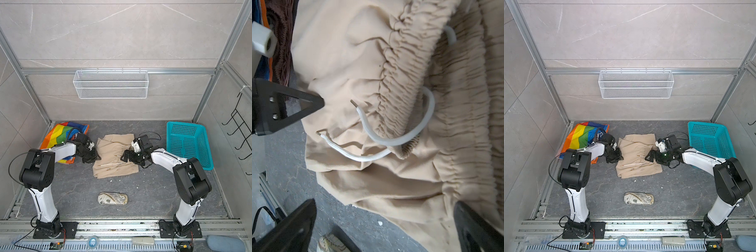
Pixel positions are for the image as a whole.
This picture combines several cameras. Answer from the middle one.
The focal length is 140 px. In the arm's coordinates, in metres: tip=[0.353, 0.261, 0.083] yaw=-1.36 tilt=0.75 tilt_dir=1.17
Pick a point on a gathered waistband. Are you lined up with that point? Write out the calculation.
Gathered waistband: at (464, 109)
Where the gripper would land, going straight down: (411, 183)
Gap right in the image ≈ 0.040 m
Gap up in the image ≈ 0.060 m
Image right, in the arm's axes = (cos(yaw), sin(yaw)) = (cos(-1.36), sin(-1.36)) = (0.209, -0.978)
Image up, in the arm's axes = (-sin(yaw), cos(yaw)) = (0.978, 0.209)
Move = gap right × image right + gap up × image up = 0.040 × (0.209, -0.978) + 0.060 × (0.978, 0.209) = (0.067, -0.027) m
Target = tip + move = (0.353, 0.261) + (0.067, -0.027) = (0.420, 0.234) m
Distance to move = √(0.067² + (-0.027)²) = 0.072 m
Lined up (within 0.02 m)? 0.072 ≥ 0.02, so no
